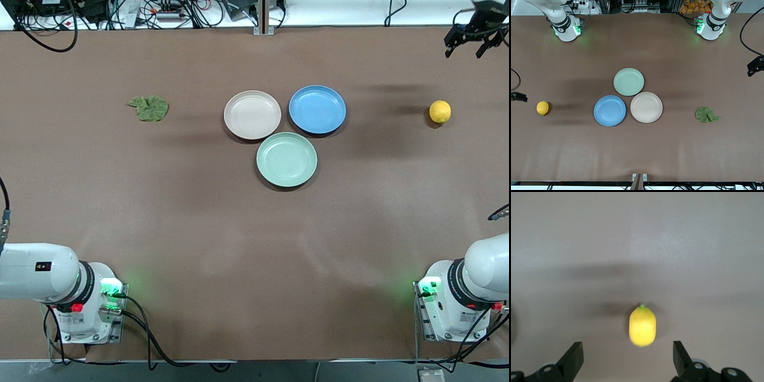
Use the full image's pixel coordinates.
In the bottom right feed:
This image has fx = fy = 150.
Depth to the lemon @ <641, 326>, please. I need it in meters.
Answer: The camera is 0.311 m from the lemon @ <641, 326>.
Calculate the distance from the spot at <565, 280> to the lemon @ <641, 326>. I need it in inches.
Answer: That's roughly 8.1 in.
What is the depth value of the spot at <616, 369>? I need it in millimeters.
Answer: Its depth is about 387 mm.
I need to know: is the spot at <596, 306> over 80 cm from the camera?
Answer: no
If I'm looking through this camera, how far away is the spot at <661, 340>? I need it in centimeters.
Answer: Its depth is about 37.4 cm.
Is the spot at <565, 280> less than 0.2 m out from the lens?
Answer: no
